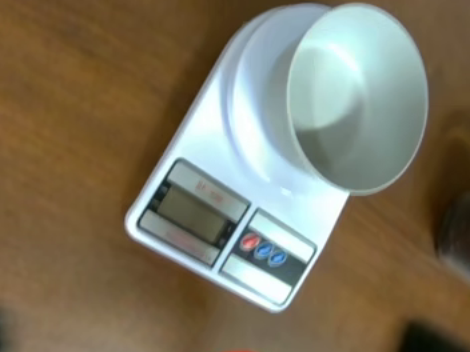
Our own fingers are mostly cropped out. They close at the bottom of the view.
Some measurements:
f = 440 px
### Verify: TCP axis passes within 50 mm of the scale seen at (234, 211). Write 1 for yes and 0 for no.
0

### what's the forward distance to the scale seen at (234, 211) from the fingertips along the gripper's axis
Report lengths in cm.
20.5 cm.

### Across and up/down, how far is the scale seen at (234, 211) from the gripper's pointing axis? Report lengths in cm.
2.1 cm right, 8.5 cm down.

